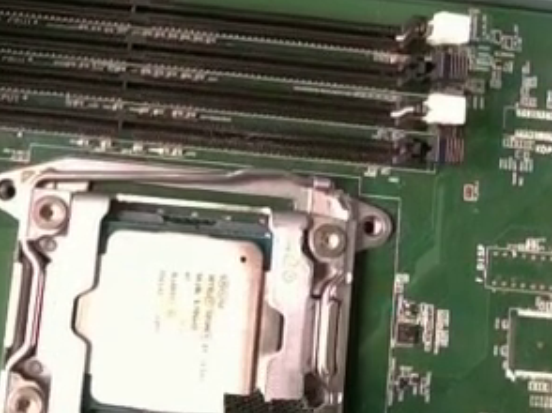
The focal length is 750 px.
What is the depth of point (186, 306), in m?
0.18
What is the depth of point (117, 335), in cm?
17.9
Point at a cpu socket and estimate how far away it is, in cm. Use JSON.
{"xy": [175, 290], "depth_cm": 18.0}
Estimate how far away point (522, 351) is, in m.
0.19
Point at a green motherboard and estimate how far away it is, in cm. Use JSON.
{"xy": [534, 351], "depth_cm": 18.9}
